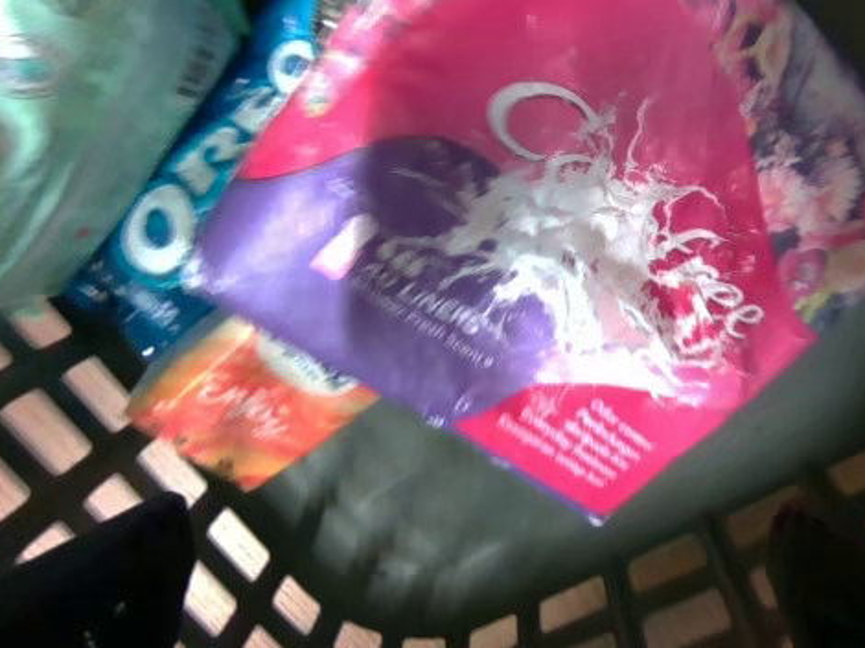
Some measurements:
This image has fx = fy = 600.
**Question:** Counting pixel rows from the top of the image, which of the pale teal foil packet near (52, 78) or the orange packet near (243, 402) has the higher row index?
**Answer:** the orange packet

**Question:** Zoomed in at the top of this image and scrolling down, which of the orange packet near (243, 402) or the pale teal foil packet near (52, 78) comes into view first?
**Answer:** the pale teal foil packet

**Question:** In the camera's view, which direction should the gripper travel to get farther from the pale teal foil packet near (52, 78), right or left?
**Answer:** right

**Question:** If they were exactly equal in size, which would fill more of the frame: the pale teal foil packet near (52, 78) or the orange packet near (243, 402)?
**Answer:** the pale teal foil packet

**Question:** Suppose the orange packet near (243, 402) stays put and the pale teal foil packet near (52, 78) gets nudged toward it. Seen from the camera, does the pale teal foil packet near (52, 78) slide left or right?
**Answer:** right

